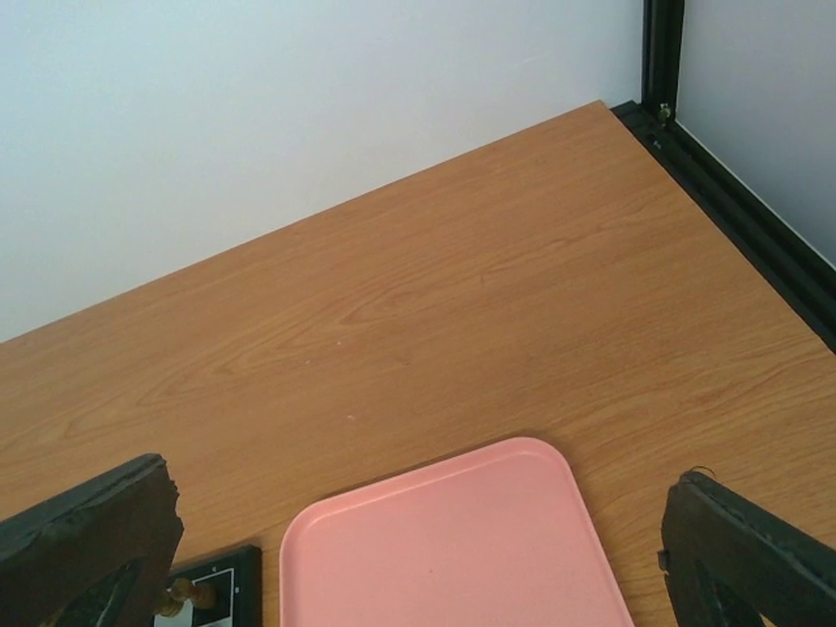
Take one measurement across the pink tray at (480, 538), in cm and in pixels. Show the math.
Real size ≈ 22.2 cm
Edges: (288, 532), (594, 532)
Apparent size = 594 - 288 = 306 px
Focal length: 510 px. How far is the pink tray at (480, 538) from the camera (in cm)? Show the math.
Depth = focal length * real size / apparent size = 510 * 22.2 / 306 = 37.0 cm
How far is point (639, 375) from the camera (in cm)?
38.6
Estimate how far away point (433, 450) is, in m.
0.403
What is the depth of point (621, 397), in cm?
38.0
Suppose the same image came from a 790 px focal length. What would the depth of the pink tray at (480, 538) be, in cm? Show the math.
Depth = focal length * real size / apparent size = 790 * 22.2 / 306 = 57.3 cm
